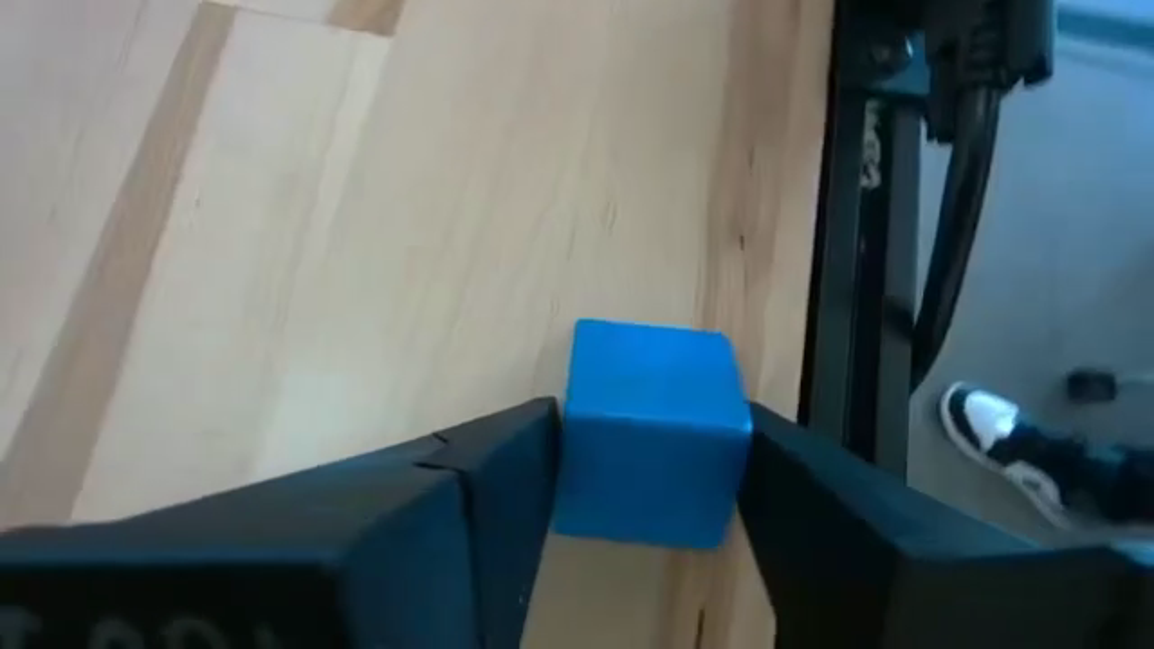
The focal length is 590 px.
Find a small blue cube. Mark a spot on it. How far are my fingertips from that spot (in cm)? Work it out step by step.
Where the fingertips would meet: pixel (636, 433), depth ≈ 11.0 cm
Small blue cube: pixel (653, 429), depth ≈ 8.3 cm
Forward = object depth − fingertip depth = 8.3 − 11.0 = -2.7 cm
Right of the fingertips ≈ 0.0 cm
Down from the fingertips ≈ -0.5 cm
Straight-line distance = √(forward² + right² + down²) = √((-2.7)² + 0.0² + (-0.5)²) = 2.7 cm
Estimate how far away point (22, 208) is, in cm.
10.1
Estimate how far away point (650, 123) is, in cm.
10.5
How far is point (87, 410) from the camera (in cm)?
9.5
